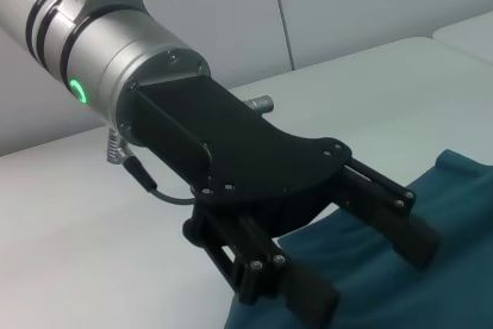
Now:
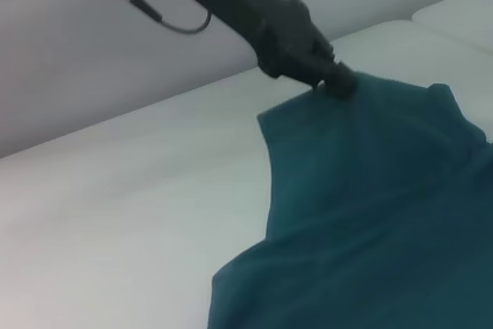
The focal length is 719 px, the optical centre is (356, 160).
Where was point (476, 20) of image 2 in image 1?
out of view
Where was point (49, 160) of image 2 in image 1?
[72, 154]
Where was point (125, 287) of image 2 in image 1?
[143, 277]
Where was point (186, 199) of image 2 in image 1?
hidden
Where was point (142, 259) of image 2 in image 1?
[160, 251]
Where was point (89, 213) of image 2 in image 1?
[110, 206]
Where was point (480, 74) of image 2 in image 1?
out of view
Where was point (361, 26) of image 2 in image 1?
[381, 42]
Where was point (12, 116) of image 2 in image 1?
[38, 109]
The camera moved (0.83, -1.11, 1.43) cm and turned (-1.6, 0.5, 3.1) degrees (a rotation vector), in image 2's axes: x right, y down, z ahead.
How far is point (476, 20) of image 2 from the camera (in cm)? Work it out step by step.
Same point in image 1: out of view, so can't triangulate
Depth by eye ≈ 81.7 cm
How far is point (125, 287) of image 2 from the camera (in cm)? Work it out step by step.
Same point in image 1: (143, 277)
Lens distortion: small
Without the rotation = (143, 277) rotated by (1.6, -0.5, -3.1) degrees = (143, 268)
Shift in y = 268 − 287 = -19 px
Pixels from centre = 268 − 160 = 108 px
Depth = (focal length × move down − pixels from centre × move ahead) ÷ shift = (719 × (-1.11) − 108 × 1.43) ÷ (-19) = (-798.09 − 154.44) ÷ (-19) = -952.53 ÷ (-19) = 50.1 cm
